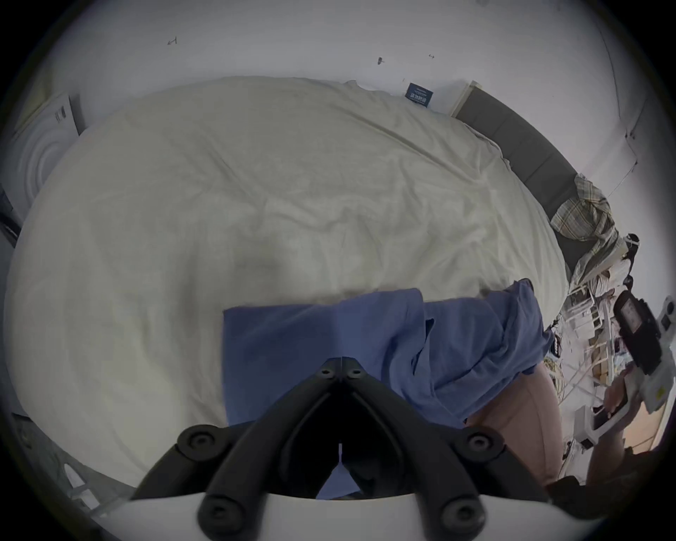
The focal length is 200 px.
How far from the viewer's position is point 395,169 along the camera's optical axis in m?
0.296

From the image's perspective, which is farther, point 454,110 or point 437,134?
point 454,110

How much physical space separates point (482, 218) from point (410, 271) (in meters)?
0.290

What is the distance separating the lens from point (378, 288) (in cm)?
20.8

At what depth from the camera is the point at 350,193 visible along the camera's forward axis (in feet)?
0.784

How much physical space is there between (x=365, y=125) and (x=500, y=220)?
39.8 cm

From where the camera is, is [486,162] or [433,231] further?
[486,162]

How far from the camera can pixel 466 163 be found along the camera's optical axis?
0.442 metres

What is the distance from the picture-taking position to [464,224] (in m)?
0.319

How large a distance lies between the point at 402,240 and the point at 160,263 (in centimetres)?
27.2

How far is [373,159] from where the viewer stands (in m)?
0.286

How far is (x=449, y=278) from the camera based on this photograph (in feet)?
0.826

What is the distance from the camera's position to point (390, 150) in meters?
0.318

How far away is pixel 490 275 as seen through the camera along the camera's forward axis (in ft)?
0.979

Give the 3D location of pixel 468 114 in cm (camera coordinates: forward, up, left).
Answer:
(78.0, 92.9, -77.0)

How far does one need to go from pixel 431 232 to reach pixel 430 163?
0.199 m

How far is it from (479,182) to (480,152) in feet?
1.006

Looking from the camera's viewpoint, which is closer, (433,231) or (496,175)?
(433,231)

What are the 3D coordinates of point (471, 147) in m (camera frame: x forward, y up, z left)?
(0.548, 0.464, -0.496)

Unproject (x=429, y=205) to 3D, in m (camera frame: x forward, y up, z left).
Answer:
(0.294, 0.108, -0.148)

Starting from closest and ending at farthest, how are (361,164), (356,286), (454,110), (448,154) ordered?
(356,286) → (361,164) → (448,154) → (454,110)

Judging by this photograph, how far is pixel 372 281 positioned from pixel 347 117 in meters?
0.333

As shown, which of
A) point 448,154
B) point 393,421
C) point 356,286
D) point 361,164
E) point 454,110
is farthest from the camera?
point 454,110
